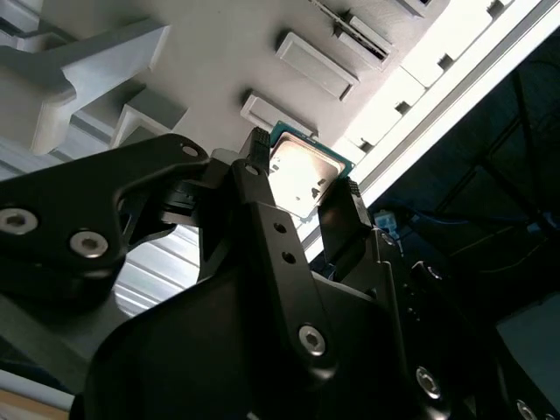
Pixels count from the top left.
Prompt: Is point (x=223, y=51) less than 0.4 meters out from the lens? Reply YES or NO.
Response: YES

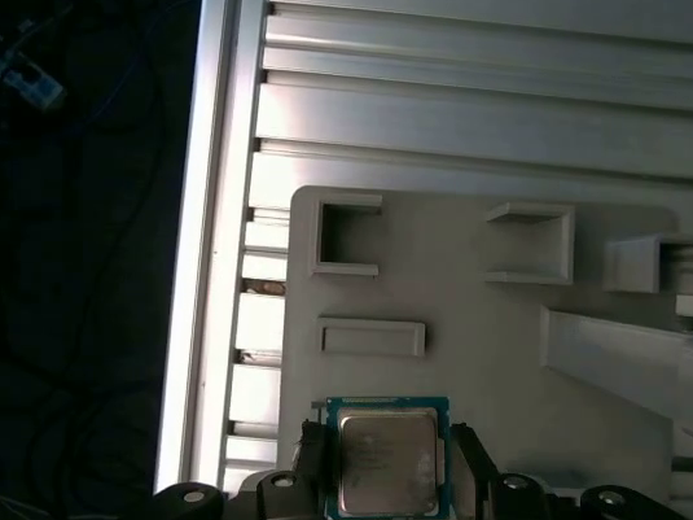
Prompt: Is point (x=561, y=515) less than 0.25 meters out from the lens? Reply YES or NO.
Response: YES

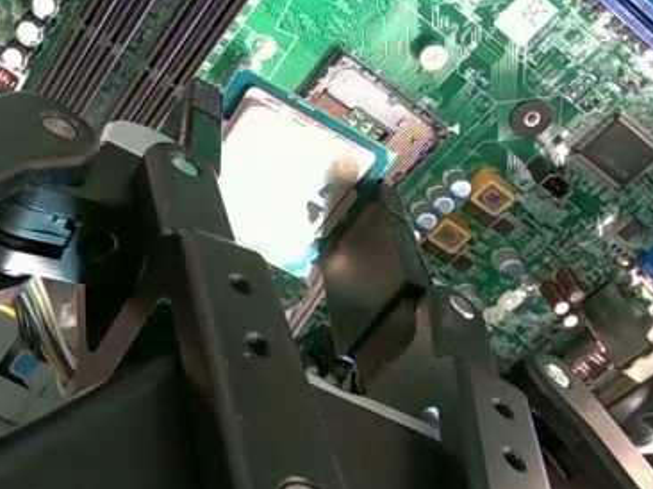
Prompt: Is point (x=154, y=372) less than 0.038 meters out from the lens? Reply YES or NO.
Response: NO

